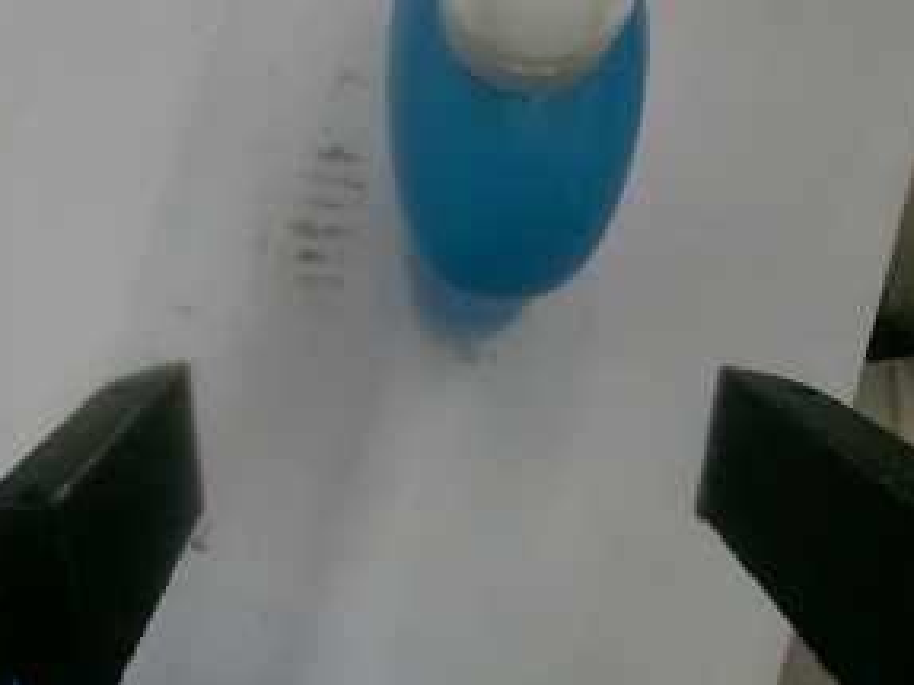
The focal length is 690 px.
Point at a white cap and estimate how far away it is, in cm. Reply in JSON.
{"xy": [530, 43], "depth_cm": 11.0}
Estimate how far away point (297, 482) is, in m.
0.301
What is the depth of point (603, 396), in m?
0.295
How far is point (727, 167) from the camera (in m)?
0.291
